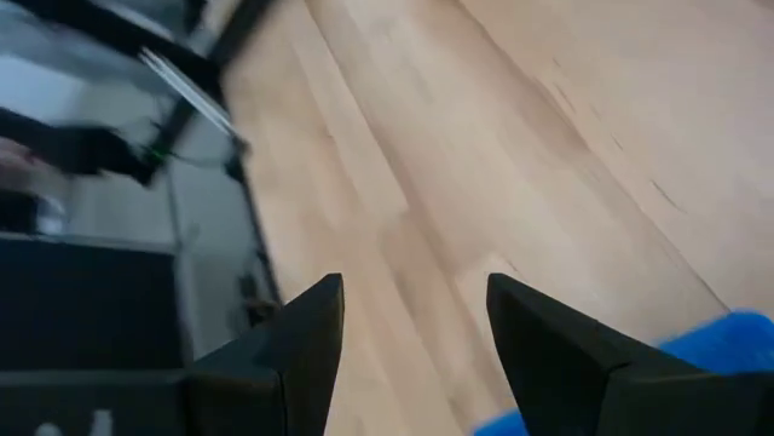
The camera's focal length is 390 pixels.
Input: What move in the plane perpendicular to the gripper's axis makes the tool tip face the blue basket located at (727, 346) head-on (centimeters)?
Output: Right: 14.0 cm, down: 5.6 cm
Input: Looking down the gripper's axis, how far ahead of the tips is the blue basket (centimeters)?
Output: 4.4 cm
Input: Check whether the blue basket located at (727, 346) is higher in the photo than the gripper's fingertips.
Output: No
